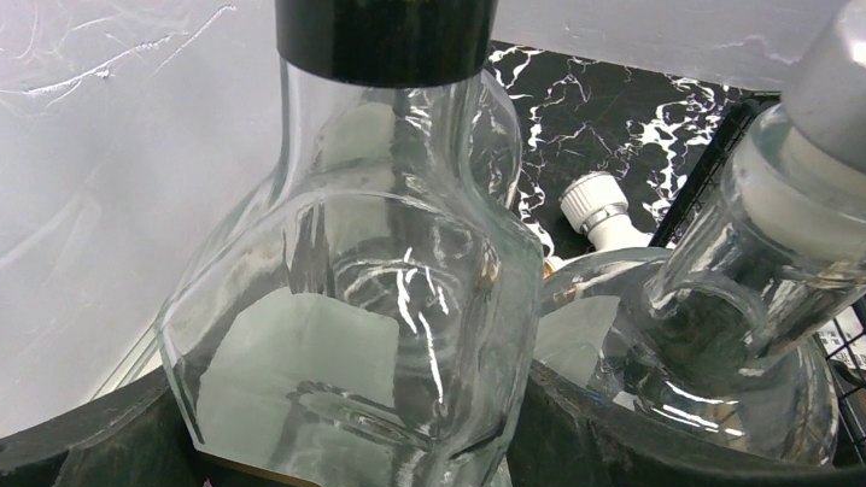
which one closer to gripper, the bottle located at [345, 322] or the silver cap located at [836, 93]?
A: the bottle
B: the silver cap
A
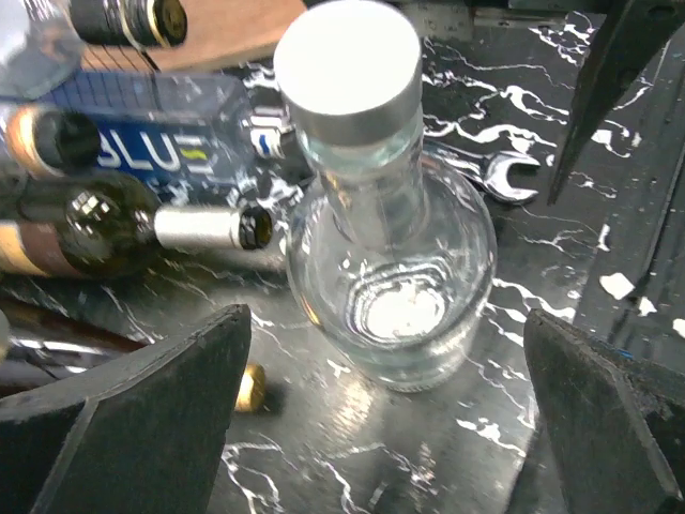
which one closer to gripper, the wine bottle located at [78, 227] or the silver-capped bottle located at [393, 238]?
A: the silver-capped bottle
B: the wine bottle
A
